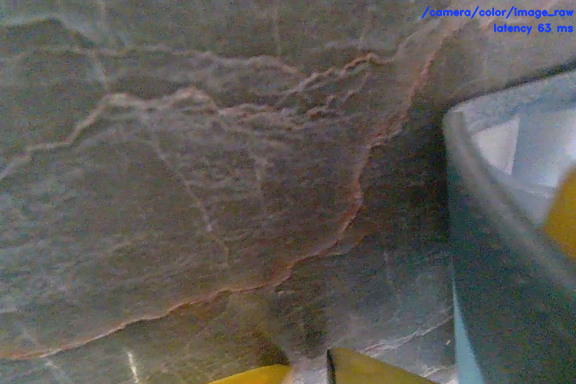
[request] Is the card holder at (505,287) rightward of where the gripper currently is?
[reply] Yes.
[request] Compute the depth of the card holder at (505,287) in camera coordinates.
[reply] 6.7 cm.
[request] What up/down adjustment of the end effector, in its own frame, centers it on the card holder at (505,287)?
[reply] 3.4 cm up.
